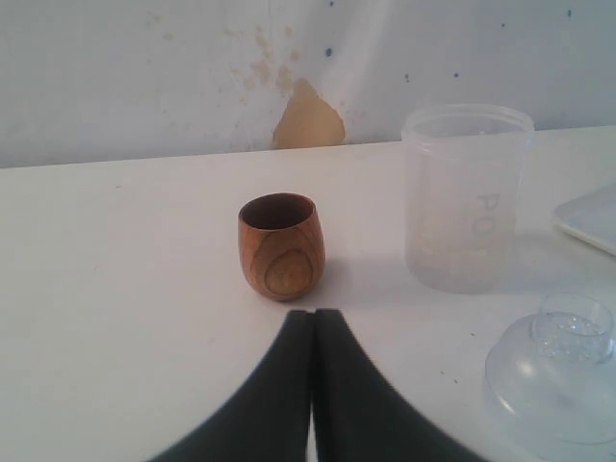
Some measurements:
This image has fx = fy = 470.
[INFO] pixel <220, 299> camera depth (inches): 17.1
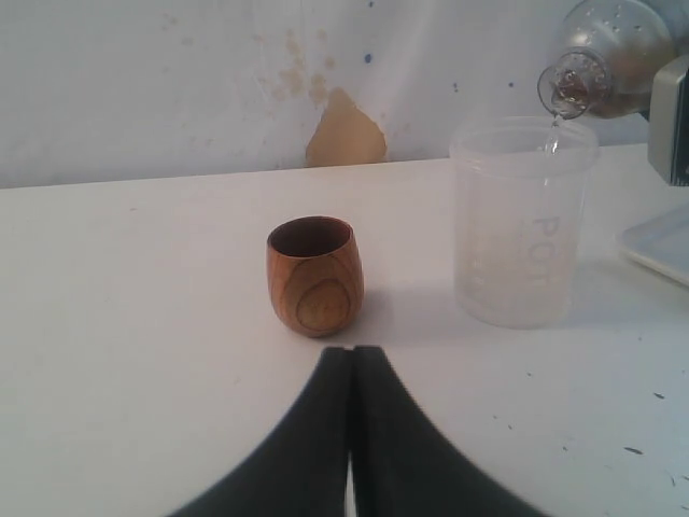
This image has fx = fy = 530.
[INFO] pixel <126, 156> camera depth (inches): 28.6
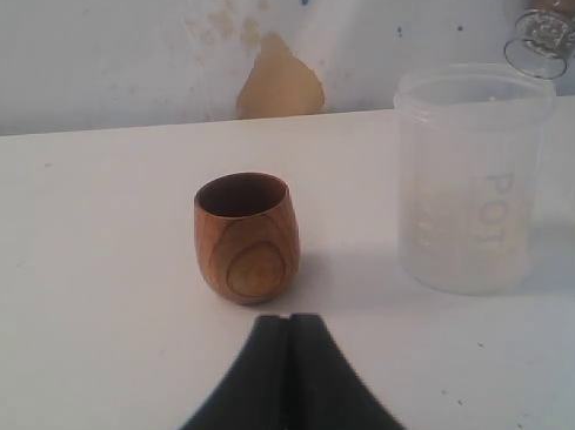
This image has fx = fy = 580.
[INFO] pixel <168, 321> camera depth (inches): 15.8
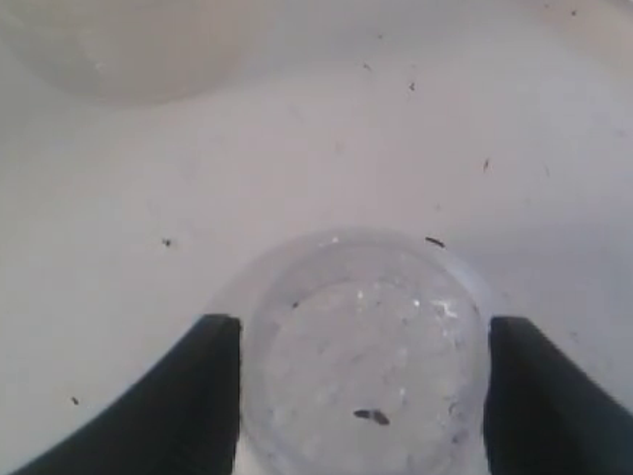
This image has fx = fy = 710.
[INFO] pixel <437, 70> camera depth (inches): 9.7
